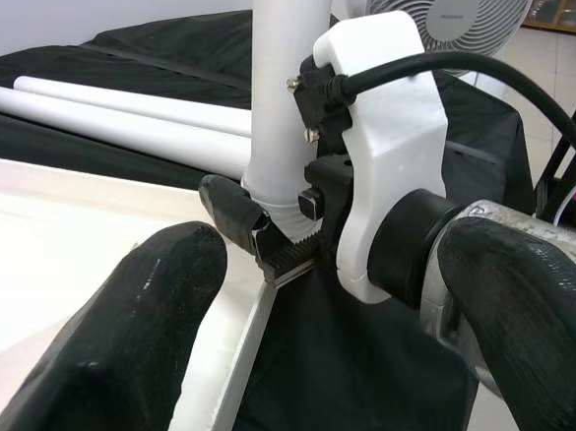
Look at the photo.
What's farther from the viewpoint: the spot at <538, 264> or the spot at <327, 332>?
spot at <327, 332>
What is the Euclidean distance between the spot at <498, 355> and the spot at <487, 286>? Measure in metres. Digits only.
0.013
How far is the spot at <287, 409> from me, looking through this camera? Measure in metres. Digits only.
0.237
